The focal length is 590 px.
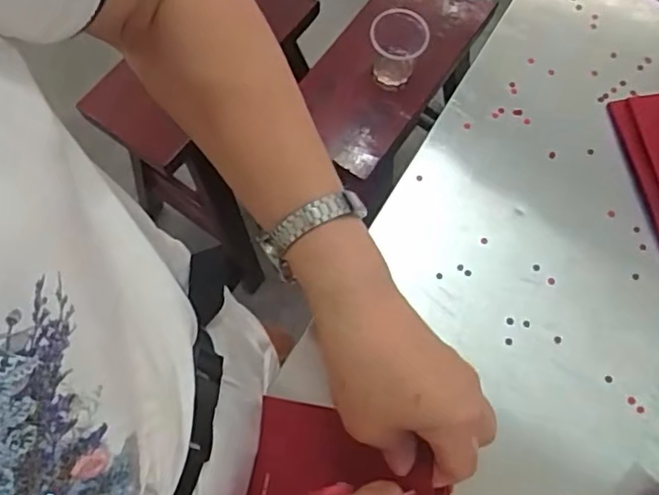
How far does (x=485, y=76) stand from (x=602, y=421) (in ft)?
0.91

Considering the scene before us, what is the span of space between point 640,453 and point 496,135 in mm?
251

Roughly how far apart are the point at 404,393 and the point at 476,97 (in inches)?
11.02

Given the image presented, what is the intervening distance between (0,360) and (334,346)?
0.15 meters

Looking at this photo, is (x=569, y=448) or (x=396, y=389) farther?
(x=569, y=448)

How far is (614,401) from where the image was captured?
401 mm

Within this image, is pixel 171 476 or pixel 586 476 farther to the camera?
pixel 586 476

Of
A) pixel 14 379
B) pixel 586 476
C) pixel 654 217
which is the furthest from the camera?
pixel 654 217

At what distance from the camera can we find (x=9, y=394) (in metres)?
0.18

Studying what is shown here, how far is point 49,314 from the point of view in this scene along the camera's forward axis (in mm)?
184

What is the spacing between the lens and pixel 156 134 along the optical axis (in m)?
0.78

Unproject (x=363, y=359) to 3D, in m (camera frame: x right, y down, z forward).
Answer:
(0.017, 0.055, 0.289)

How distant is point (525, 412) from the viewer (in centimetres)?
40.0

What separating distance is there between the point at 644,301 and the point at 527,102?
0.18 metres

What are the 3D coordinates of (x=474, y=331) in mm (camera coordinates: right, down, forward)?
(104, 59, 416)

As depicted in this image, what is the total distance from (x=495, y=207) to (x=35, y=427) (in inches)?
13.59

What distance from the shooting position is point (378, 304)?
299 mm

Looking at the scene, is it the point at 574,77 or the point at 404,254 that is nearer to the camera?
the point at 404,254

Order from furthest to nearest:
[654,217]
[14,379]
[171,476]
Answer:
[654,217] → [171,476] → [14,379]

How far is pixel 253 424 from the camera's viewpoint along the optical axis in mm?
363

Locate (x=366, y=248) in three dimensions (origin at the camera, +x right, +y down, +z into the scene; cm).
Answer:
(2.0, 0.0, 30.4)

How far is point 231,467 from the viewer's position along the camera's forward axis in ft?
1.13

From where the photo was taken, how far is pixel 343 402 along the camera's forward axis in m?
0.30
